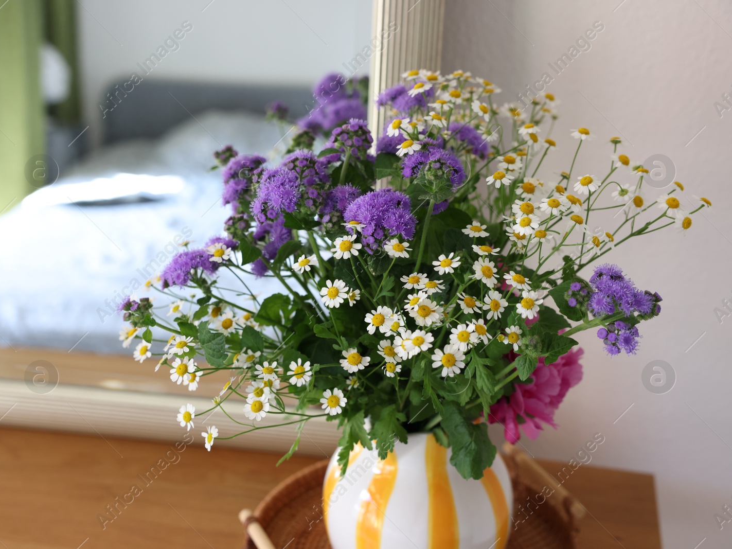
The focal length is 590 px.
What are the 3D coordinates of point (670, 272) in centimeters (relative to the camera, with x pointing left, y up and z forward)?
(-45, 0, 89)

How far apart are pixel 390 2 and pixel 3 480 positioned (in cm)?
83

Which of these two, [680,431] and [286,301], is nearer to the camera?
[286,301]

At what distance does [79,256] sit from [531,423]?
2.21ft

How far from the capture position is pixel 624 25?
0.81m

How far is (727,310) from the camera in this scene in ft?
2.91

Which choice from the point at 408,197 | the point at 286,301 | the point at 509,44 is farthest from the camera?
the point at 509,44

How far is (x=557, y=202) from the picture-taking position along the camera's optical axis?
450 millimetres

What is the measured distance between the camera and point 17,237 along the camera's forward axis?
2.88ft

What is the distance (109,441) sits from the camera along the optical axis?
2.95ft

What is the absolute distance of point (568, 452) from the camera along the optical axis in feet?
3.17

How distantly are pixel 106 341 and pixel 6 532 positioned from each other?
275mm

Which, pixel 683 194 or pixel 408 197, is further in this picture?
pixel 683 194

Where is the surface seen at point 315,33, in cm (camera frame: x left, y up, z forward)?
(7, 33, 81)

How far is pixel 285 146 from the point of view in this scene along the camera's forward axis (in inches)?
31.9

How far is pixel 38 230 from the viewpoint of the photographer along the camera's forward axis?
87 centimetres

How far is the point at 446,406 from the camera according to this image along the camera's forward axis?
1.73 ft

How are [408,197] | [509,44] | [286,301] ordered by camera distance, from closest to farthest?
[408,197] < [286,301] < [509,44]

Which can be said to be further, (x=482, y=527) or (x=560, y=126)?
(x=560, y=126)

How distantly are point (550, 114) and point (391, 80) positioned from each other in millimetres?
218

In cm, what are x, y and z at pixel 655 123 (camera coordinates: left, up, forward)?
(-41, 21, 84)

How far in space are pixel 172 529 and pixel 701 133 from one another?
2.90 ft

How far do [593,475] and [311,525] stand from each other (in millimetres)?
432
